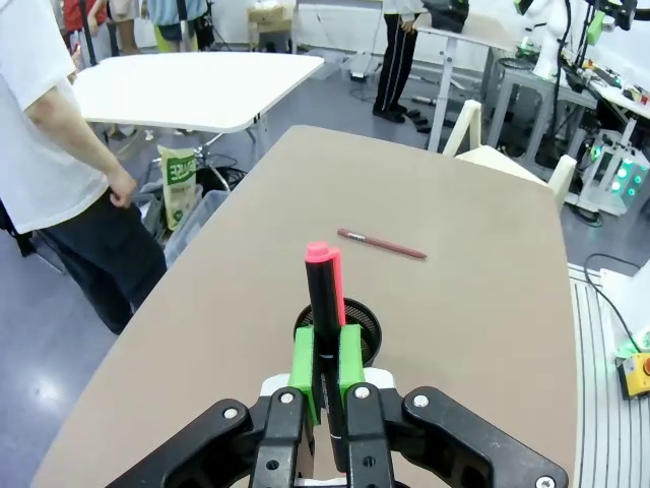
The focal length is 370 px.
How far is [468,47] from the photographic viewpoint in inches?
135.52

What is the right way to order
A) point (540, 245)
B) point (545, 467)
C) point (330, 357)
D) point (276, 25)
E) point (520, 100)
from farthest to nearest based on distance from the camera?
1. point (276, 25)
2. point (520, 100)
3. point (540, 245)
4. point (330, 357)
5. point (545, 467)

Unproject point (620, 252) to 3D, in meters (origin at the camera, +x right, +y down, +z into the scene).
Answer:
(1.947, 0.014, 1.902)

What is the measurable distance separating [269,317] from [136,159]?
2533 mm

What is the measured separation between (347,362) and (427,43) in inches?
167.76

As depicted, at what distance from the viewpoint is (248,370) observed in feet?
1.353

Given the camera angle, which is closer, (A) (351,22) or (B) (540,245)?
(B) (540,245)

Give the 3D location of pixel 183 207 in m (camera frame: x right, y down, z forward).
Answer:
(-0.705, -0.209, 1.709)

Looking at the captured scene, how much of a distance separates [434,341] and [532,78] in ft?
6.578

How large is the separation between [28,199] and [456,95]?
3521 millimetres

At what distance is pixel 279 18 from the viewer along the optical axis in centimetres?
311.8

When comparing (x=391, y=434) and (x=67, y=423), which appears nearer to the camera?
(x=391, y=434)

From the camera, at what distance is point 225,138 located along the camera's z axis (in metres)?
2.549

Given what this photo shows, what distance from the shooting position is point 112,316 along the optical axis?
1.216 meters

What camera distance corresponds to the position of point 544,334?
17.67 inches

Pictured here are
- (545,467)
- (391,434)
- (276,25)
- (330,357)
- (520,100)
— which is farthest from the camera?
(276,25)

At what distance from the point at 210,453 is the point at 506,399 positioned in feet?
1.344

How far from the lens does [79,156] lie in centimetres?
66.0

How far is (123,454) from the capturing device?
0.324 metres

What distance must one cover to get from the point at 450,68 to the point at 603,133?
46.39 inches

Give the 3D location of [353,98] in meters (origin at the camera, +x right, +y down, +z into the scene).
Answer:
(0.245, -1.389, 3.169)

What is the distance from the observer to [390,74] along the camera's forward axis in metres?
2.542

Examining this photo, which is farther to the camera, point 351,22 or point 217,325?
point 351,22
